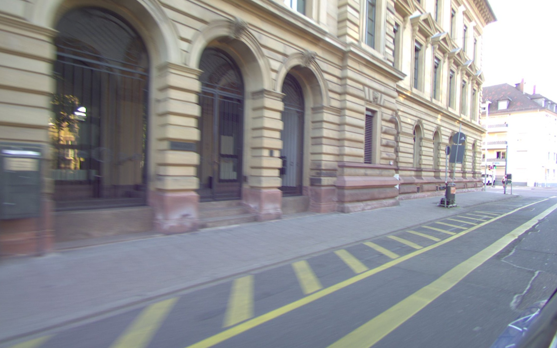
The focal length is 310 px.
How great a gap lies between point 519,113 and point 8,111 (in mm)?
61188

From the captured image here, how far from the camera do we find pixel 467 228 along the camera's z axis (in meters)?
9.08

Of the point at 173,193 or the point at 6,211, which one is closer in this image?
the point at 6,211

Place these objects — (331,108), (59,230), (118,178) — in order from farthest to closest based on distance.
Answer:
(331,108) > (118,178) > (59,230)

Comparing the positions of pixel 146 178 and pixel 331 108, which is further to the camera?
pixel 331 108

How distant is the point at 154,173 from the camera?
6904 mm

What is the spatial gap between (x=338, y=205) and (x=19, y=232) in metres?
8.87

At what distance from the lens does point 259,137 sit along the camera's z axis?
8657 millimetres

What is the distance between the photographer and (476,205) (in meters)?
16.2

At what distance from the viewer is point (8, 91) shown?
4.68m

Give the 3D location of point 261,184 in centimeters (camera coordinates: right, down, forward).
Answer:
(-49, 28, 858)

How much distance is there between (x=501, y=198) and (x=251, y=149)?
66.1ft

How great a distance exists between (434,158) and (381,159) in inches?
365

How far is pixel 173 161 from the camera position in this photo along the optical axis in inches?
261

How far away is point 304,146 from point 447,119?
15.9m

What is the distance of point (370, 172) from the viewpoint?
488 inches

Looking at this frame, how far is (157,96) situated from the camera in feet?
22.6

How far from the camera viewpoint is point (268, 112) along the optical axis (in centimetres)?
869

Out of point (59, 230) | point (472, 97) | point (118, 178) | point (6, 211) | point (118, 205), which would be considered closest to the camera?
point (6, 211)

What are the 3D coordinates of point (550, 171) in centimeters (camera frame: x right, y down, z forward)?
(3993, -31, 4617)

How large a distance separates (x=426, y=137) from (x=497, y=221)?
32.2 feet

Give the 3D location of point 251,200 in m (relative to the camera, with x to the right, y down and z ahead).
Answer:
(-0.79, 0.74, 8.84)
